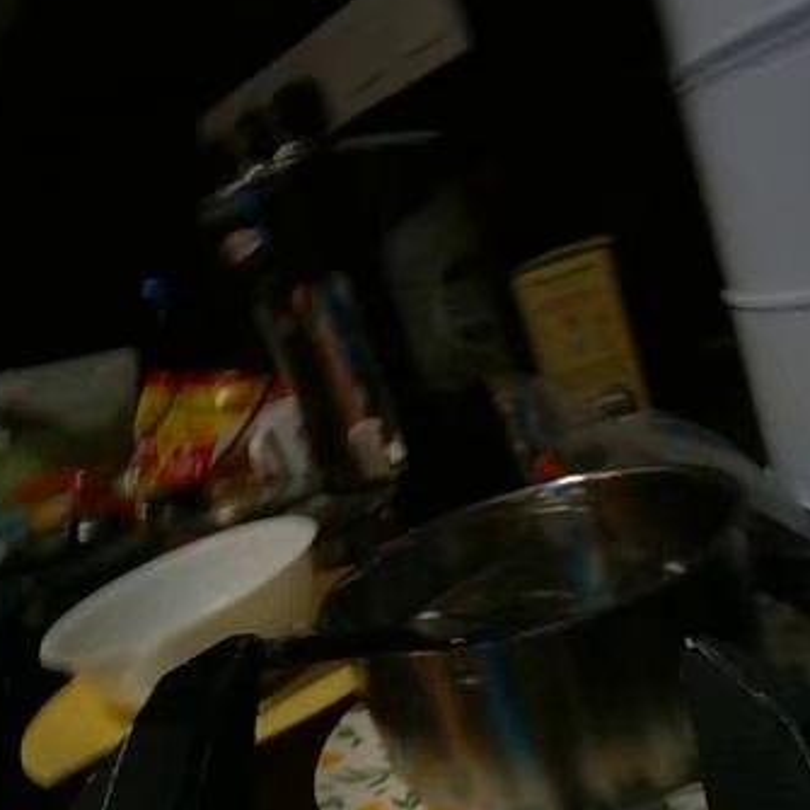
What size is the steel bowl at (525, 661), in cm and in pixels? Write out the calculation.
True span ≈ 12.9 cm
Endpoints: (368, 707), (751, 597)
Span in pixels = √((751 - 368)² + (707 - 597)²) = 398 px
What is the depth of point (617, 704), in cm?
28.6
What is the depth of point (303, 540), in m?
0.511
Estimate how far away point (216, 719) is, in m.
0.087
